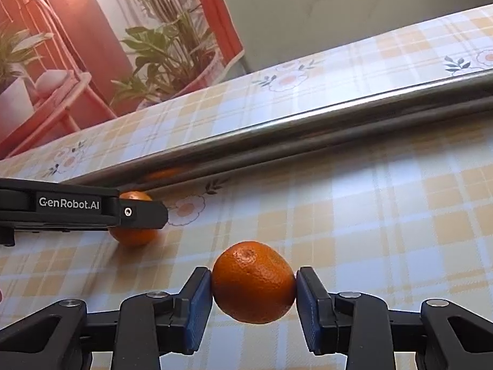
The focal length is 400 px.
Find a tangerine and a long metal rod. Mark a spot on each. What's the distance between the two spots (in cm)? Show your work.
Tangerine: pixel (252, 281), depth ≈ 13.3 cm
Long metal rod: pixel (363, 119), depth ≈ 25.2 cm
Offset across the image ≈ 10.3 cm
Depth offset = 25.2 − 13.3 = 11.9 cm
Straight-line distance = √(offset across the image² + depth offset²) = √(10.3² + 11.9²) = 15.7 cm
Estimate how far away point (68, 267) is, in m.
0.29
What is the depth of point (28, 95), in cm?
74.2
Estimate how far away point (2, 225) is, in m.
0.17
